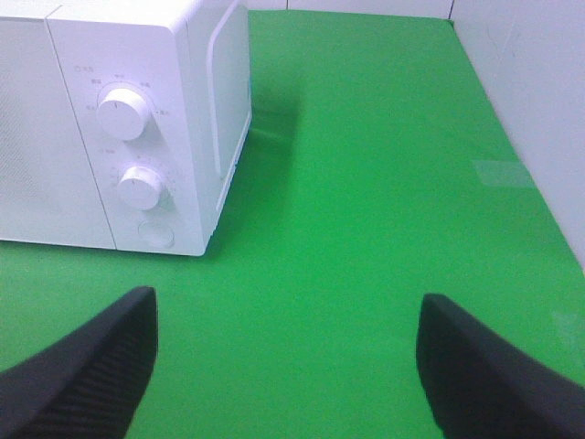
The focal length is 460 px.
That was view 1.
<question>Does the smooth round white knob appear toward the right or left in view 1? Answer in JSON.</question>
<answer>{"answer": "left"}</answer>
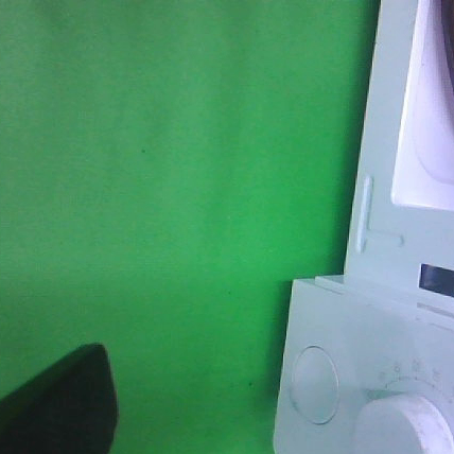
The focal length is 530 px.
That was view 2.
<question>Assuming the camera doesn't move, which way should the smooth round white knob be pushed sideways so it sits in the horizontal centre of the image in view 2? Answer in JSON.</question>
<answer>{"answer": "left"}</answer>
